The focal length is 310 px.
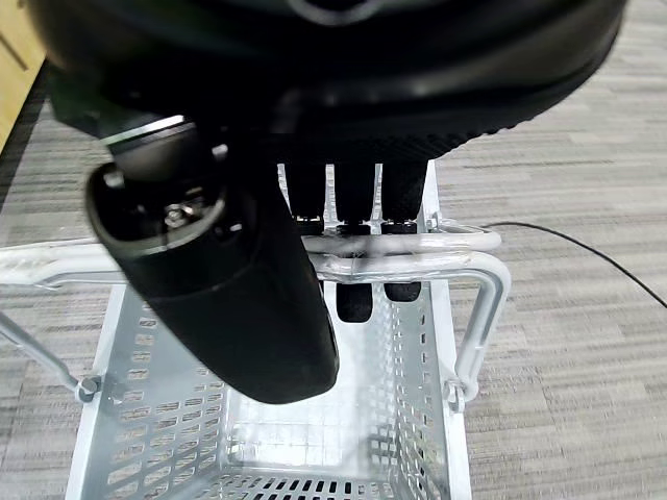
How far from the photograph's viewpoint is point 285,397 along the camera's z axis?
102 mm

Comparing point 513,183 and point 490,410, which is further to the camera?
point 513,183

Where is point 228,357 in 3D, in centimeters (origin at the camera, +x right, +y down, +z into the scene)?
(-2.6, 2.4, 7.9)

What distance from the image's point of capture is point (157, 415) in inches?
11.09

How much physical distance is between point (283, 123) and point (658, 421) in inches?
34.64

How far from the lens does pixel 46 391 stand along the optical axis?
2.002 ft

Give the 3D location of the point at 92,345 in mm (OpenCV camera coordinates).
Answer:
(-493, 175, 649)

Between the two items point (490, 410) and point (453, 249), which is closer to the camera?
point (453, 249)

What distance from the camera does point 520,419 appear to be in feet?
1.953

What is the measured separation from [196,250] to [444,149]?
0.192ft

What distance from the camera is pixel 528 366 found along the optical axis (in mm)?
630

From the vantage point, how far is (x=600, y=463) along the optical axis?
1.833 ft

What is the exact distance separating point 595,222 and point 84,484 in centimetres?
102.1

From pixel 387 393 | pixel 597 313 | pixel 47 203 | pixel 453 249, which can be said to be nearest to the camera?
pixel 453 249

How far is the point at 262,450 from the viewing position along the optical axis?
447mm

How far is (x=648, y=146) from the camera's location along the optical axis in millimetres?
886

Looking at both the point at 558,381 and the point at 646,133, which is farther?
the point at 646,133

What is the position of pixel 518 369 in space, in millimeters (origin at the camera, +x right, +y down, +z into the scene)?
(368, 217, 627)

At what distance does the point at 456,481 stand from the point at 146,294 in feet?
0.812

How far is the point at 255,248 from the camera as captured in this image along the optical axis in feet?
0.209

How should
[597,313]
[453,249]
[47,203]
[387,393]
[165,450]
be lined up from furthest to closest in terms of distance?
[47,203] → [597,313] → [387,393] → [165,450] → [453,249]

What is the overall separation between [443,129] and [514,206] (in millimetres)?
859

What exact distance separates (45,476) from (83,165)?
729 millimetres
